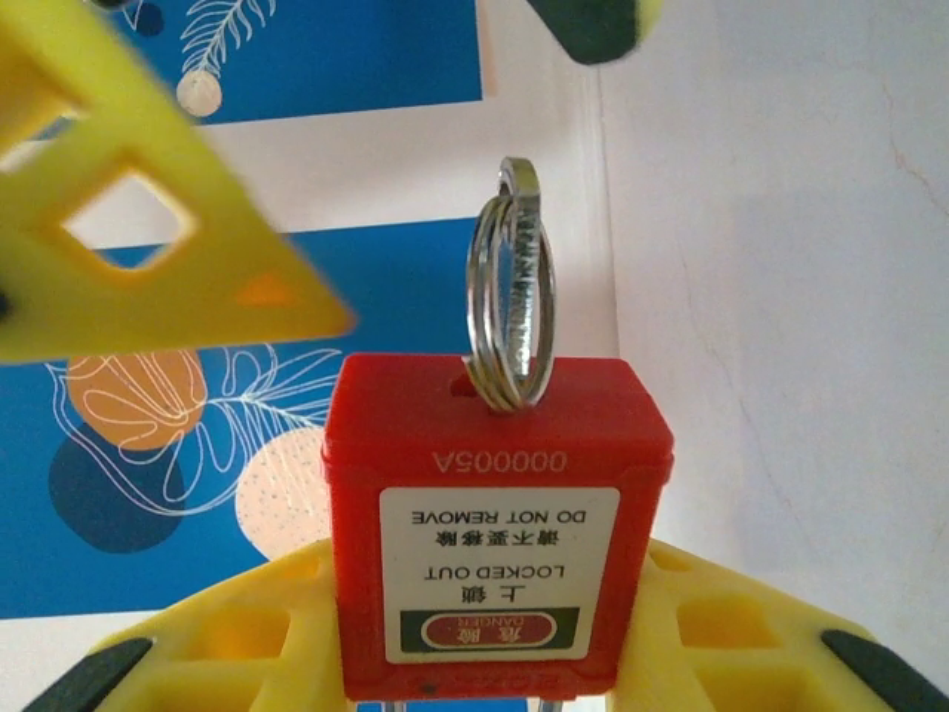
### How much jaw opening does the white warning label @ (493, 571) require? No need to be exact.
~3 cm

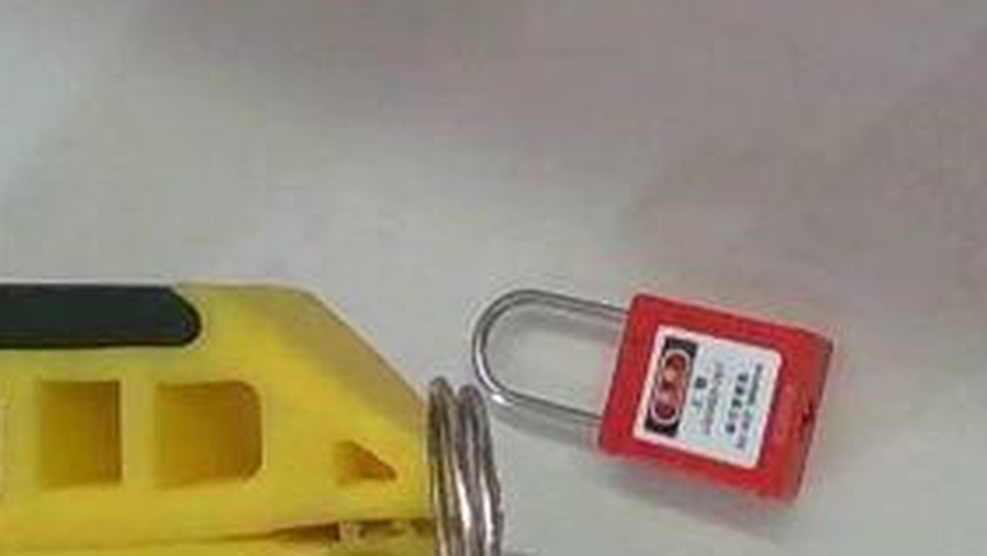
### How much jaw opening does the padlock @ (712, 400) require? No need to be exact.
~4 cm

